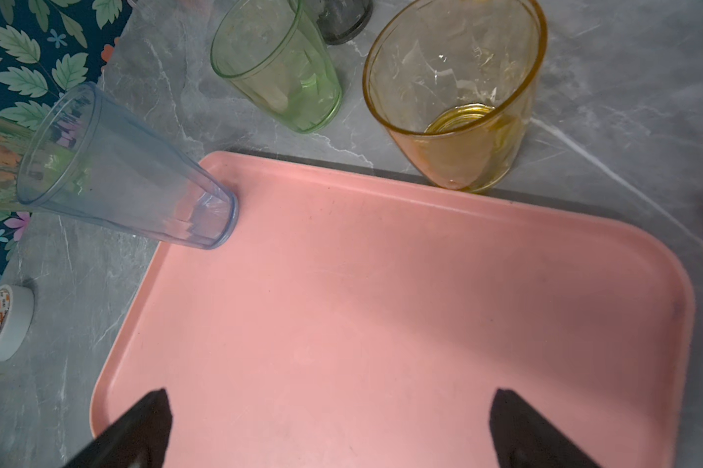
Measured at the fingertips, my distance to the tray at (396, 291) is 13.7 centimeters.
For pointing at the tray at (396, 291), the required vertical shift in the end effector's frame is down.
